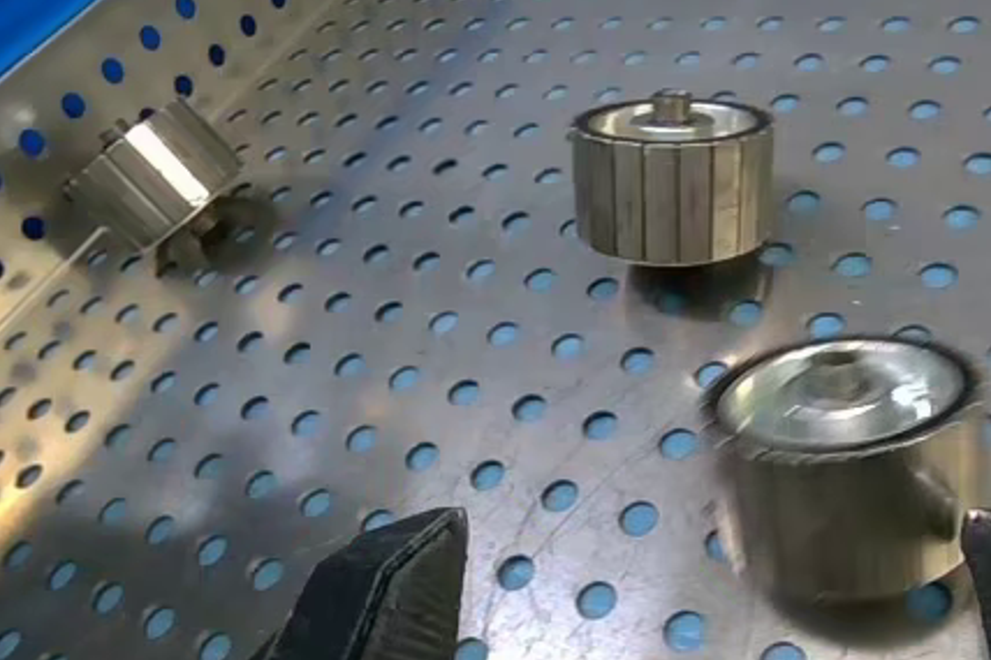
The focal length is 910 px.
Could you tell me the width of the metal roller near [848, 471]?
A: 25 mm B: 35 mm C: 70 mm D: 50 mm
Answer: B
how far away is the metal roller near [848, 471] from the camera in this shot
A: 115 mm B: 164 mm
Answer: A
